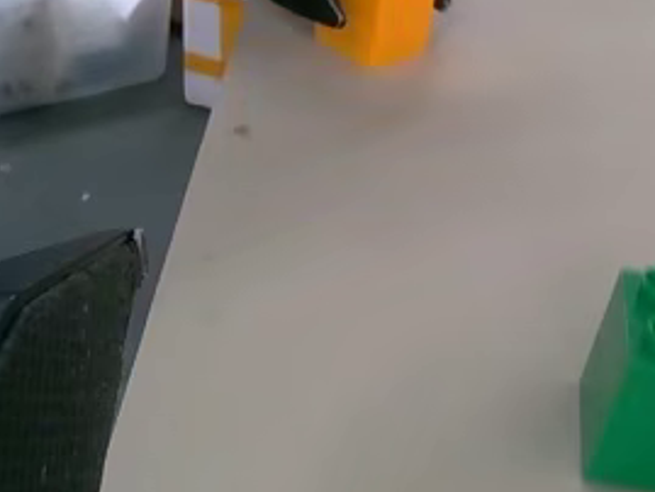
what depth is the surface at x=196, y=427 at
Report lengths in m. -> 0.217 m.
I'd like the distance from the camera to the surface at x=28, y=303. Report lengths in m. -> 0.078 m.
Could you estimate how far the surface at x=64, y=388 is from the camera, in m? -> 0.082 m.
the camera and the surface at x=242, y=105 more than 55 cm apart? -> No.
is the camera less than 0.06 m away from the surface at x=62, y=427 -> No.
